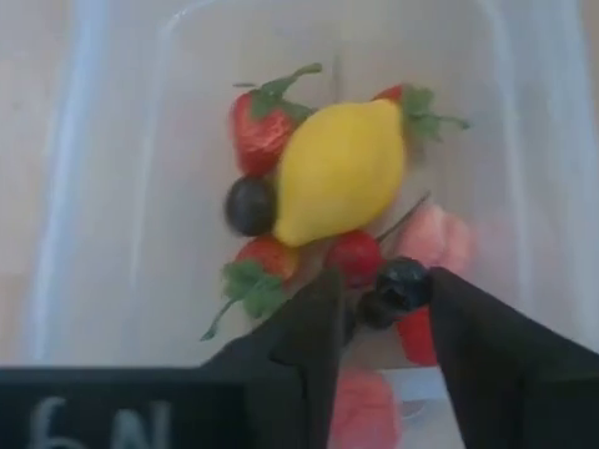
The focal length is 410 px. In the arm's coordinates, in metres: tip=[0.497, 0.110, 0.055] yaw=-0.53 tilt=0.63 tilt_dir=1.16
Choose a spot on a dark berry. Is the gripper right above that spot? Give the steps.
Dark berry: at (398, 286)
Where the gripper would land: (391, 293)
Offset right in the picture ≈ 0.002 m
Offset up in the picture ≈ 0.002 m
Picture right, in the arm's axes = (cos(yaw), sin(yaw)) = (cos(-0.53), sin(-0.53)) = (0.863, -0.506)
Picture up, in the arm's axes = (-sin(yaw), cos(yaw)) = (0.506, 0.863)
Move = offset right * picture right + offset up * picture up = 0.002 * (0.863, -0.506) + 0.002 * (0.506, 0.863) = (0.003, 0.001) m
Goal = tip + move = (0.497, 0.110) + (0.003, 0.001) = (0.500, 0.111) m
Length of the move = sqrt(0.003^2 + 0.001^2) = 0.003 m
Lined up (within 0.02 m)? 0.003 < 0.02, so yes
